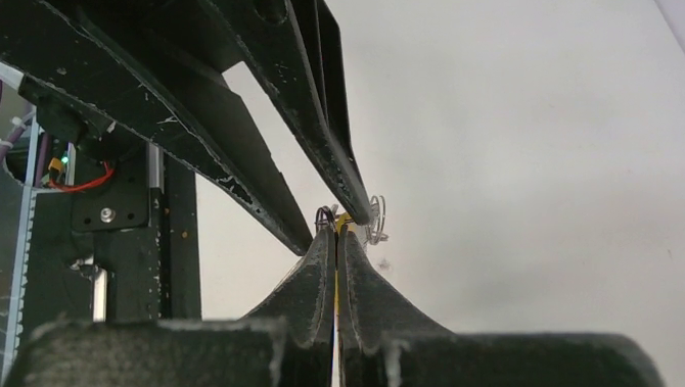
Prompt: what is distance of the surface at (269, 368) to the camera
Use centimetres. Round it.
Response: About 3 centimetres from the camera.

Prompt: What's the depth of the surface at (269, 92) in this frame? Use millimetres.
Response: Around 119 millimetres.

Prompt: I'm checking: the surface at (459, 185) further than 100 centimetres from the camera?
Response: no

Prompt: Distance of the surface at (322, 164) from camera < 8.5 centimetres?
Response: no

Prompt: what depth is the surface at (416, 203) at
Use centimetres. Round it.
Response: Maybe 49 centimetres.

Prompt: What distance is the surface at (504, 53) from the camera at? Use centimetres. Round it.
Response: I'd say 60 centimetres.

